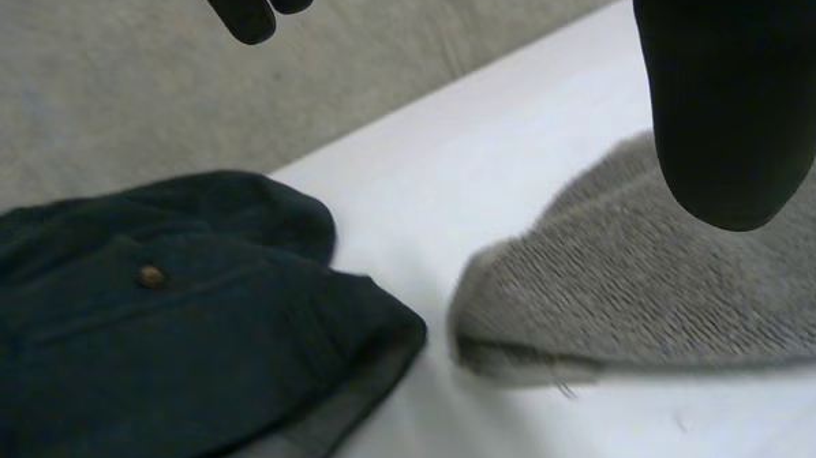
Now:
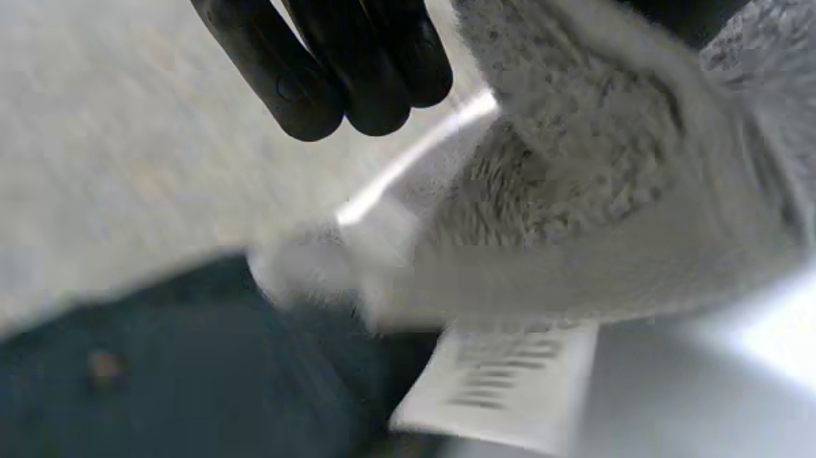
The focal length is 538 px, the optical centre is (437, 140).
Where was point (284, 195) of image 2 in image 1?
[284, 117]
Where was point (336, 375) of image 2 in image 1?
[321, 329]
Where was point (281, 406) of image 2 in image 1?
[280, 340]
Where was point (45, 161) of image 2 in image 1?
[81, 40]
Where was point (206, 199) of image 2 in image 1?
[216, 105]
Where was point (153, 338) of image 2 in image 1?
[185, 257]
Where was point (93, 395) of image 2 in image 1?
[144, 295]
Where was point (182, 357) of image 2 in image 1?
[208, 279]
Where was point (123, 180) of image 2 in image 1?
[146, 72]
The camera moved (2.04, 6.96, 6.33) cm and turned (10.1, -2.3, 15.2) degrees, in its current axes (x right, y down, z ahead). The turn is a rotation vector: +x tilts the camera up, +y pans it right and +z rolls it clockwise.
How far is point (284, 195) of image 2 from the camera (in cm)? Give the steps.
Same point in image 1: (284, 117)
Lens distortion: small
Corrected for the turn = (284, 117) rotated by (-10.1, 2.3, -15.2) degrees = (317, 249)
Shift in y = 249 - 195 = 54 px
Pixels from centre = 249 - 140 = 109 px
Depth = (focal length × move down - pixels from centre × move ahead) / shift = (538 × 6.96 - 109 × 6.33) / 54 = (3744.48 - 689.97) / 54 = 3054.51 / 54 = 56.6 cm
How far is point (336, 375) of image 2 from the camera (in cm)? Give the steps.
Same point in image 1: (321, 329)
Lens distortion: small
Corrected for the turn = (321, 329) rotated by (-10.1, 2.3, -15.2) degrees = (405, 465)
Shift in y = 465 - 375 = 90 px
Pixels from centre = 465 - 140 = 325 px
Depth = (focal length × move down - pixels from centre × move ahead) / shift = (538 × 6.96 - 325 × 6.33) / 90 = (3744.48 - 2057.25) / 90 = 1687.23 / 90 = 18.7 cm
